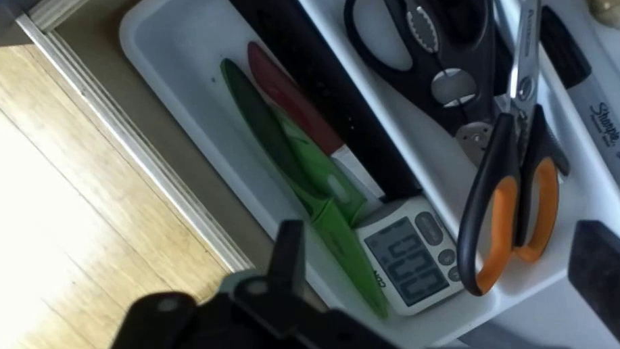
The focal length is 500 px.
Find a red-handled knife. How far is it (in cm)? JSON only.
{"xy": [294, 99], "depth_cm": 31.7}
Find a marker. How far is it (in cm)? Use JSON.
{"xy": [605, 118], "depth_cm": 31.7}
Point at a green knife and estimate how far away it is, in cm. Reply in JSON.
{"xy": [345, 251], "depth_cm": 34.5}
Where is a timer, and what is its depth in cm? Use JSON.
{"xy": [409, 258], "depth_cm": 34.6}
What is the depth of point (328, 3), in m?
0.29
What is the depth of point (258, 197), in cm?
30.4
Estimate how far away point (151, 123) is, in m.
0.26
